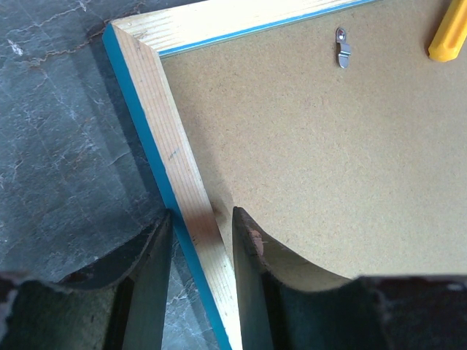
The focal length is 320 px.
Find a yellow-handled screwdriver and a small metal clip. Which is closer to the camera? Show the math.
Yellow-handled screwdriver: pixel (444, 50), depth ≈ 20.5 cm
Small metal clip: pixel (340, 33), depth ≈ 18.0 cm
Comparison: 18.0 < 20.5
Answer: small metal clip
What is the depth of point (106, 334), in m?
0.056
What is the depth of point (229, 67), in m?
0.151
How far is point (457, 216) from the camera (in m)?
0.248
